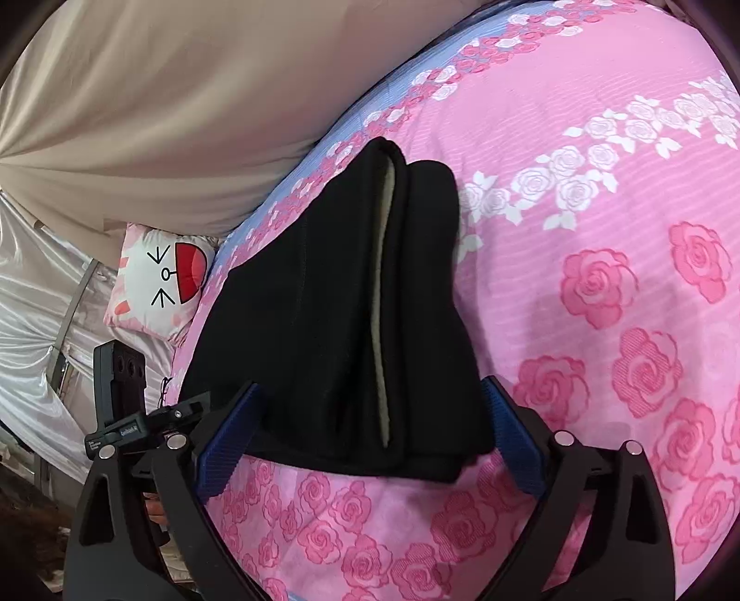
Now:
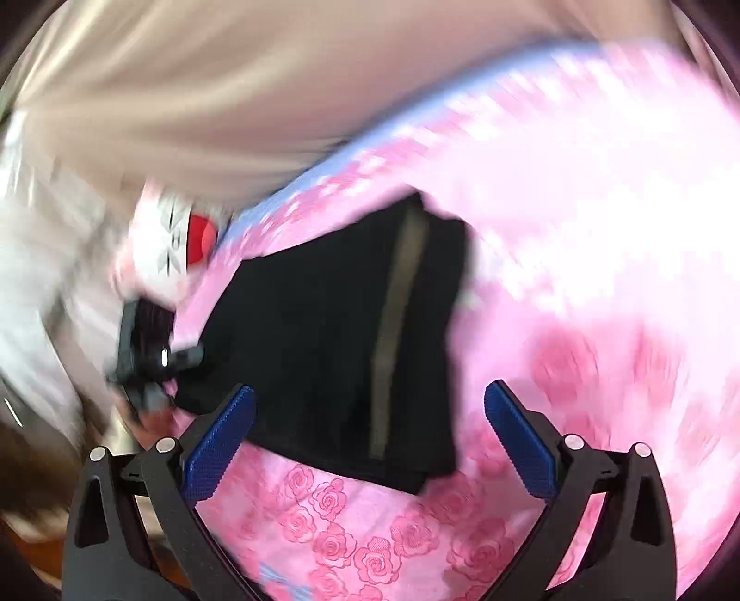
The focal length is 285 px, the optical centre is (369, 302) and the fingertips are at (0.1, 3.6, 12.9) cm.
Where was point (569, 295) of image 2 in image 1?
[579, 210]
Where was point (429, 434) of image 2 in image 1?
[458, 401]
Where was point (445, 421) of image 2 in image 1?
[472, 380]
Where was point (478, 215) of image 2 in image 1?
[460, 162]
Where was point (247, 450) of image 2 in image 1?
[258, 467]
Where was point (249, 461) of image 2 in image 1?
[261, 479]
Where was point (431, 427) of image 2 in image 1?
[458, 392]
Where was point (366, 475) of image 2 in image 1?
[387, 470]
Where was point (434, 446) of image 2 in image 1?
[465, 418]
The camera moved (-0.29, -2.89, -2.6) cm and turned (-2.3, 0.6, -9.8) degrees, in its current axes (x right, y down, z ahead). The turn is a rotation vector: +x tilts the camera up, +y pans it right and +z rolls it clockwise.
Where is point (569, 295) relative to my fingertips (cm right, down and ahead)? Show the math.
Match in image 1: (579, 210)
Lens distortion: too large to triangulate
Depth ≈ 13.7 cm
Right of the camera ≈ 11.7 cm
Down from the camera ≈ -0.4 cm
From the fingertips = (right, down, depth) - fingertips = (11.7, -0.4, 13.7) - (0.1, 3.6, 12.9) = (11.6, -4.0, 0.8) cm
Between the fingers? no
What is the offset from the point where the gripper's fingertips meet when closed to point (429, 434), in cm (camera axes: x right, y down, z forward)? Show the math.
Match in image 1: (458, 401)
Lens distortion: too large to triangulate
Depth ≈ 14.4 cm
Right of the camera ≈ 3.3 cm
Down from the camera ≈ 7.3 cm
From the fingertips = (right, down, depth) - fingertips = (3.3, 7.3, 14.4) - (0.1, 3.6, 12.9) = (3.2, 3.7, 1.5) cm
Between the fingers? no
